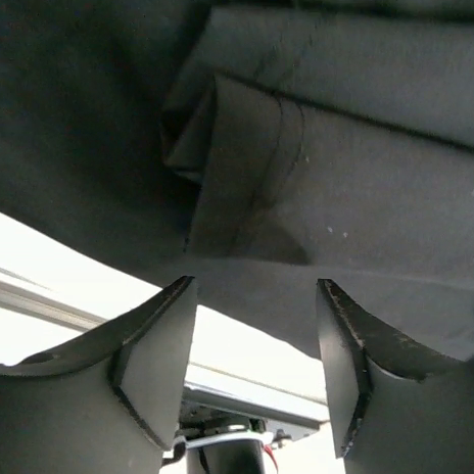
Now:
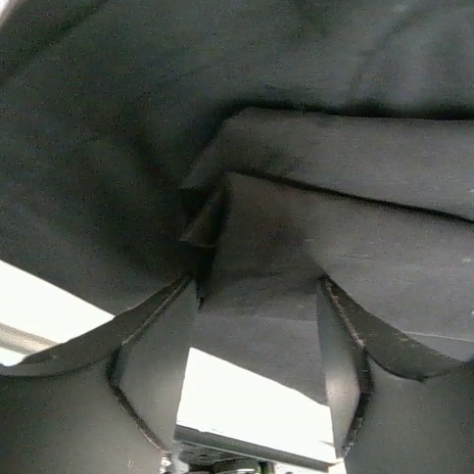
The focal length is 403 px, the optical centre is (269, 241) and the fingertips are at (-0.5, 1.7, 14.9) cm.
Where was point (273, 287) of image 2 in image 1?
[265, 222]
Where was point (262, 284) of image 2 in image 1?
[252, 217]
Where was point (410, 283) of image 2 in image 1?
[410, 220]
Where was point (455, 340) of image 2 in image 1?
[455, 289]
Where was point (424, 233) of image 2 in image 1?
[429, 160]
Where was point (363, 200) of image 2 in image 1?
[364, 120]
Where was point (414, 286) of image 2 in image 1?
[415, 224]
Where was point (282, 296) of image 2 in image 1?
[275, 234]
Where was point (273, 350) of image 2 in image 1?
[265, 300]
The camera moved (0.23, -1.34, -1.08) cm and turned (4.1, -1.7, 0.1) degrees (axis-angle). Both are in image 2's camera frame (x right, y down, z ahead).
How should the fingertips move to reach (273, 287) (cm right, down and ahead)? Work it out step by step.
In image 1: (265, 222)
Lens distortion: small
Corrected for the turn = (265, 222) rotated by (-4.1, 1.7, -0.1) degrees = (277, 251)
Shift in y = 251 - 287 = -36 px
Pixels from centre = 251 - 241 = 10 px
Depth = (focal length × move down - pixels from centre × move ahead) / shift = (403 × (-1.34) - 10 × (-1.08)) / (-36) = (-540.02 - (-10.8)) / (-36) = -529.22 / (-36) = 14.7 cm
Right of the camera = (x - centre x) × depth / focal length = (273 - 269) × 14.7 / 403 = 0.1 cm
Down from the camera = (y - centre y) × depth / focal length = (287 - 241) × 14.7 / 403 = 1.7 cm
From the fingertips = (right, down, depth) - fingertips = (0.1, 1.7, 14.7) - (-0.5, 1.7, 14.9) = (0.6, 0.0, -0.2) cm
If I closed now, would that point be between the fingertips? yes
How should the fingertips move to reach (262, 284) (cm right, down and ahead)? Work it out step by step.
In image 1: (252, 217)
Lens distortion: small
Corrected for the turn = (252, 217) rotated by (-4.1, 1.7, -0.1) degrees = (264, 246)
Shift in y = 246 - 284 = -38 px
Pixels from centre = 246 - 241 = 5 px
Depth = (focal length × move down - pixels from centre × move ahead) / shift = (403 × (-1.34) - 5 × (-1.08)) / (-38) = (-540.02 - (-5.4)) / (-38) = -534.62 / (-38) = 14.1 cm
Right of the camera = (x - centre x) × depth / focal length = (262 - 269) × 14.1 / 403 = -0.2 cm
Down from the camera = (y - centre y) × depth / focal length = (284 - 241) × 14.1 / 403 = 1.5 cm
From the fingertips = (right, down, depth) - fingertips = (-0.2, 1.5, 14.1) - (-0.5, 1.7, 14.9) = (0.3, -0.2, -0.8) cm
If I closed now, would that point be between the fingertips? yes
